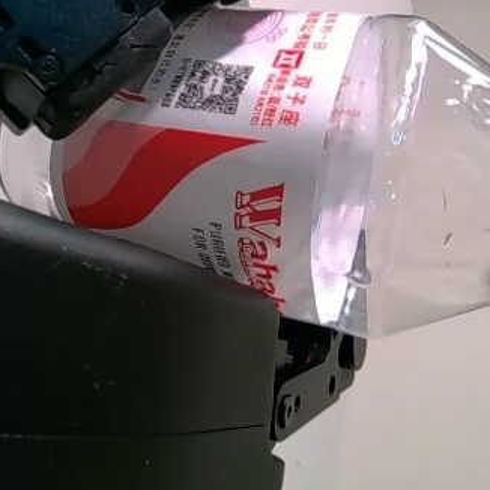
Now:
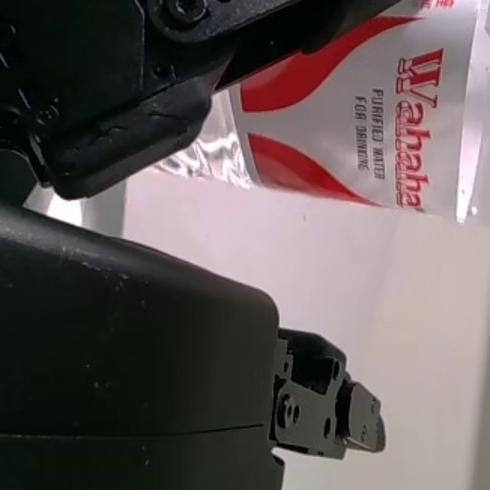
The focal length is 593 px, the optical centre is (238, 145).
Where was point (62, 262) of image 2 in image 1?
on the gripper
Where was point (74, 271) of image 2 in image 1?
on the gripper
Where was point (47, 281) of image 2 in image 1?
on the gripper
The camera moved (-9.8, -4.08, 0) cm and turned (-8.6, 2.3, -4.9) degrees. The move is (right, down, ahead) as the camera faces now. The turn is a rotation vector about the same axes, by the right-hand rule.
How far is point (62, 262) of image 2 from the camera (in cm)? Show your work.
Same point in image 1: it moves with the camera, so can't triangulate
Depth ≈ 6.1 cm
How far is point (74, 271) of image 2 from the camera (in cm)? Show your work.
Same point in image 1: it moves with the camera, so can't triangulate
Depth ≈ 6.2 cm
